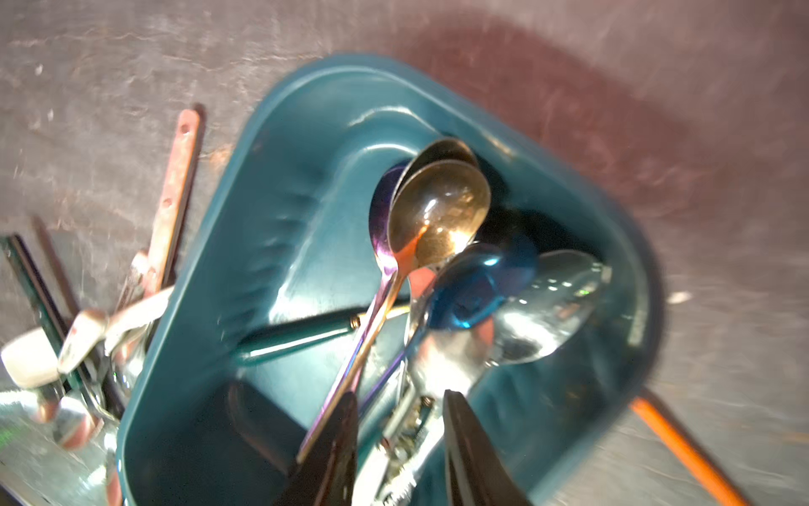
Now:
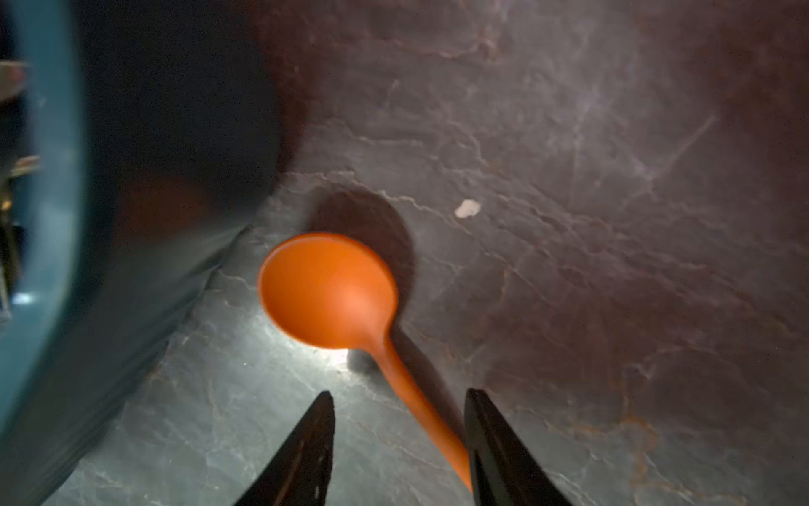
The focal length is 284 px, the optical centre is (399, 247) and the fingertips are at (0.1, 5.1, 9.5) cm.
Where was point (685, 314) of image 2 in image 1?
out of view
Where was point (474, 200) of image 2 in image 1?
[683, 292]
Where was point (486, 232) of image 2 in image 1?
[693, 310]
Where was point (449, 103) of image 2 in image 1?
[658, 240]
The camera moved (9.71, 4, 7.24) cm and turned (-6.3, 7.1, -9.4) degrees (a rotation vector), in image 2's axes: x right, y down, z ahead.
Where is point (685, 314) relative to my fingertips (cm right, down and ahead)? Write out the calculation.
Match in image 1: out of view, so can't triangulate
Depth by eye ~ 9.1 cm
Right of the camera ~ 9.2 cm
Down from the camera ~ 2.0 cm
From the fingertips = (right, down, depth) - fingertips = (9.2, 2.0, 9.1) - (0.1, 5.1, 9.5) = (9.1, -3.1, -0.4) cm
Is that point where the fingertips would close? no
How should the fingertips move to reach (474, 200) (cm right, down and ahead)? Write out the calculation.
Match in image 1: (683, 292)
Lens distortion: small
Corrected for the turn = (683, 292) rotated by (6.3, -7.1, 9.4) degrees = (609, 295)
Shift in x = 609 - 474 = 135 px
Pixels from centre = 609 - 399 = 210 px
Depth = (focal length * move right - pixels from centre * move ahead) / shift = (284 * 9.71 - 210 * 7.24) / 135 = (2757.64 - 1520.4) / 135 = 1237.24 / 135 = 9.2 cm
Right of the camera = (x - centre x) * depth / focal length = (474 - 399) * 9.2 / 284 = 2.4 cm
Down from the camera = (y - centre y) * depth / focal length = (200 - 247) * 9.2 / 284 = -1.5 cm
From the fingertips = (right, down, depth) - fingertips = (2.4, -1.5, 9.2) - (0.1, 5.1, 9.5) = (2.3, -6.6, -0.3) cm
Is that point where the fingertips would close? no
